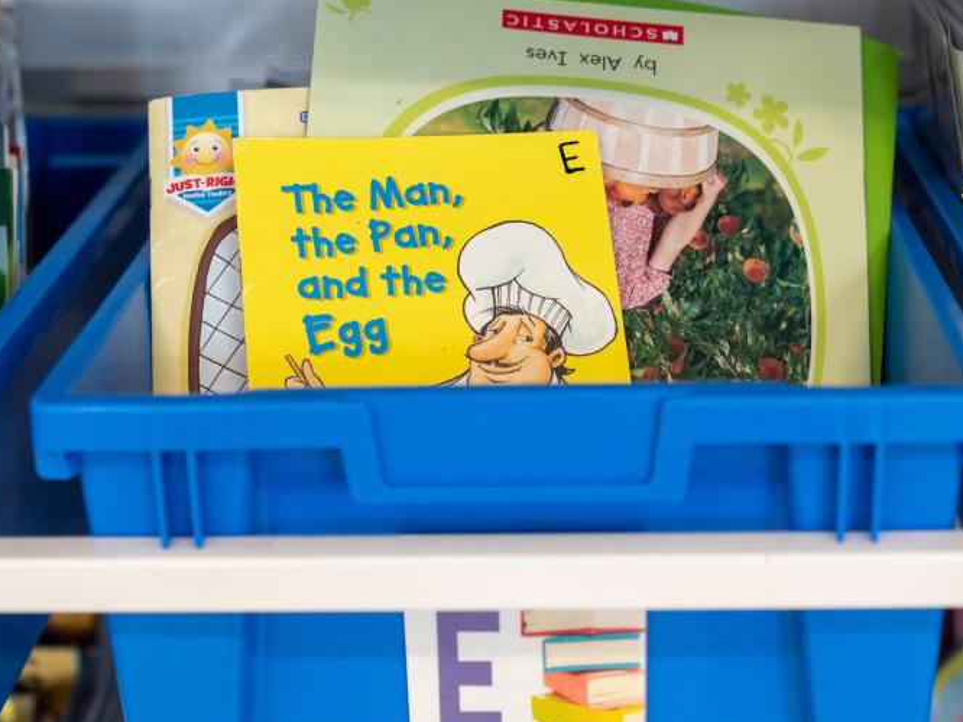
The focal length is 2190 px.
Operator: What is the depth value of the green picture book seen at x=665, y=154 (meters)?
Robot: 0.788
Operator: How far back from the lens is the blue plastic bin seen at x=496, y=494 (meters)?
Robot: 0.650
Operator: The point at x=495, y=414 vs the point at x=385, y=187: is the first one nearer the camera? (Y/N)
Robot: Y
